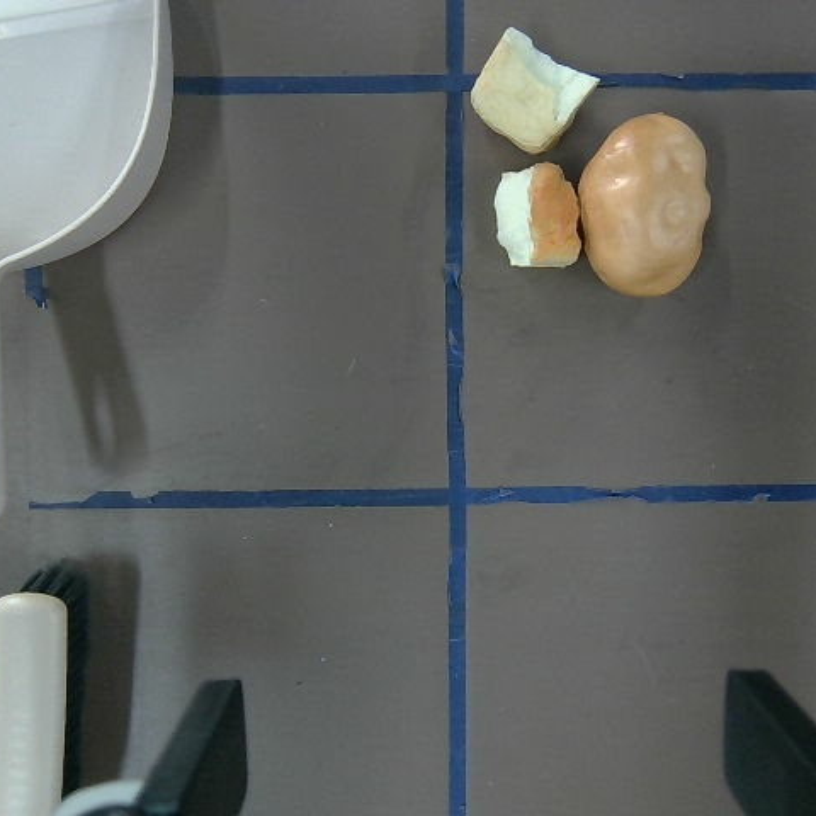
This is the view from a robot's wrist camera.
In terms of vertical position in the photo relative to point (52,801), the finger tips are further up.
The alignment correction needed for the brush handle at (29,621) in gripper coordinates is 22 centimetres left and 8 centimetres down.
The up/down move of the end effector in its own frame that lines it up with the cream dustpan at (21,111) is 19 centimetres up.
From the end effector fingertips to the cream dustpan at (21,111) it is 44 centimetres.
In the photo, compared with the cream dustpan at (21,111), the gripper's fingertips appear lower.
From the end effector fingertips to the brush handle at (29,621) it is 33 centimetres.
